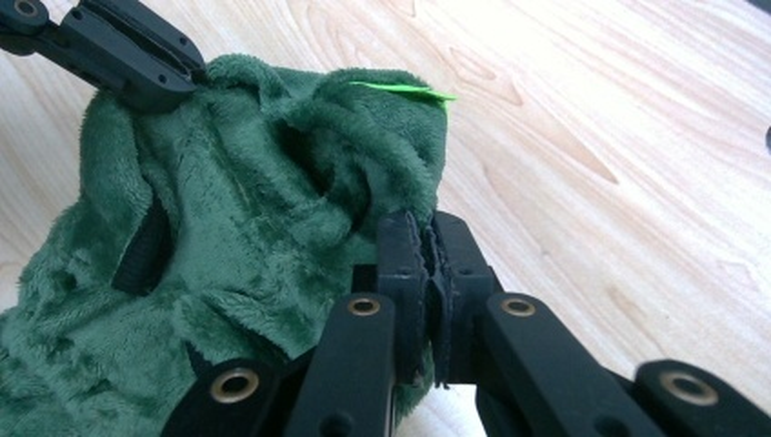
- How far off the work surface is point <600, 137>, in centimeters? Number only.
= 0.0
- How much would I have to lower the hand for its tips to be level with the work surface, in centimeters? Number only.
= 9.1
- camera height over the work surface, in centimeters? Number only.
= 19.7
